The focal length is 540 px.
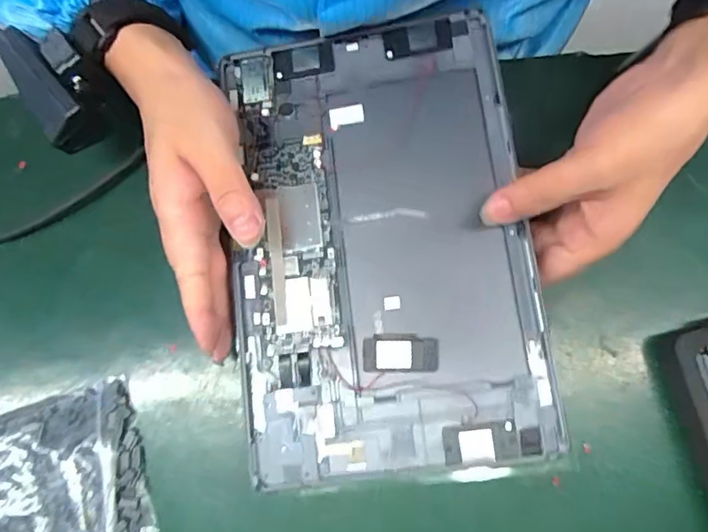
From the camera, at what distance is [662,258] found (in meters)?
0.33

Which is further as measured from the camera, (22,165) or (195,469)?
(22,165)

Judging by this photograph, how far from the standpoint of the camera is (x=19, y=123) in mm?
362

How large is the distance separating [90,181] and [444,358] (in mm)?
253

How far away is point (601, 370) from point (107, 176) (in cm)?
33.6

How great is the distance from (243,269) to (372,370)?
9.4 cm

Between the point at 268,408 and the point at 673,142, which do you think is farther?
the point at 268,408

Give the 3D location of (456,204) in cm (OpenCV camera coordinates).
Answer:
(5.8, -3.5, 30.1)

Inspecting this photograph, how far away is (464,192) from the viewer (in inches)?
11.85

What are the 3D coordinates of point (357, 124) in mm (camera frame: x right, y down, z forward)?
(2, -84, 318)

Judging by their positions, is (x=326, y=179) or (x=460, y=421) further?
(x=326, y=179)

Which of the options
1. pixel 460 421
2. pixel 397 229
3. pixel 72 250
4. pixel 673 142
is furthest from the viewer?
pixel 72 250

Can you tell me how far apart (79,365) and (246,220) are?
0.501ft

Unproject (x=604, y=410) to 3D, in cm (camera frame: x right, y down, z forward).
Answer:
(15.0, 8.6, 31.3)

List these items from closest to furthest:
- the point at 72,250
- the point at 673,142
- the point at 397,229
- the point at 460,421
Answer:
the point at 673,142 < the point at 460,421 < the point at 397,229 < the point at 72,250

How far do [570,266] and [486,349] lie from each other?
0.210ft

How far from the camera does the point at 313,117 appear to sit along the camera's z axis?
1.057ft

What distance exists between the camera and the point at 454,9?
1.018 ft

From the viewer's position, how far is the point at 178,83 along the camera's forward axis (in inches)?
11.06

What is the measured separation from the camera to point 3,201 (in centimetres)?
35.9

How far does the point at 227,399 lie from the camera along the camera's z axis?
0.33 metres

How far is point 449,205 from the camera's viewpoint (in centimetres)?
30.2
